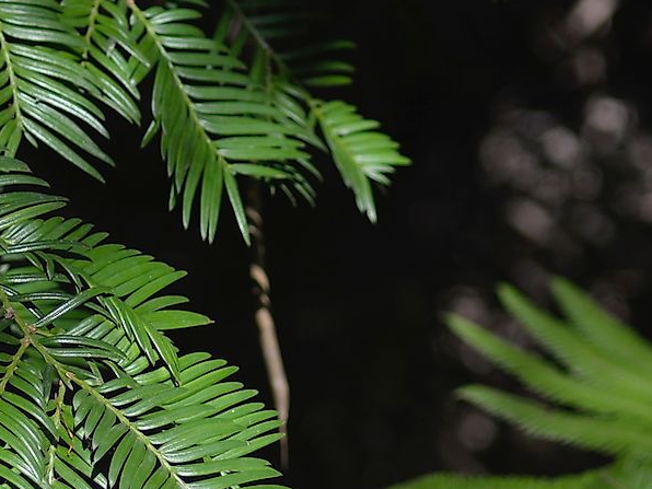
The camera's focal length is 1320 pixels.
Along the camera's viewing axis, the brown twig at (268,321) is 22.1 in out.
